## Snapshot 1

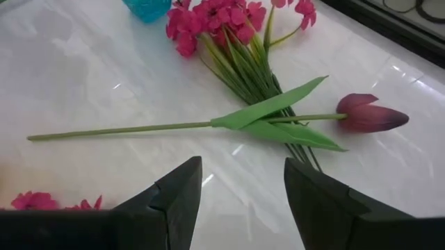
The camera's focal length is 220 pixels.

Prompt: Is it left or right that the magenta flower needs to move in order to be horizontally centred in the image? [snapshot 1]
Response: Left.

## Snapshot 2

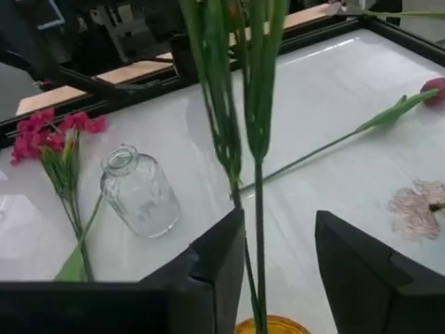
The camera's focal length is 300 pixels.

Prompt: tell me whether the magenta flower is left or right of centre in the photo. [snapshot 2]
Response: Right.

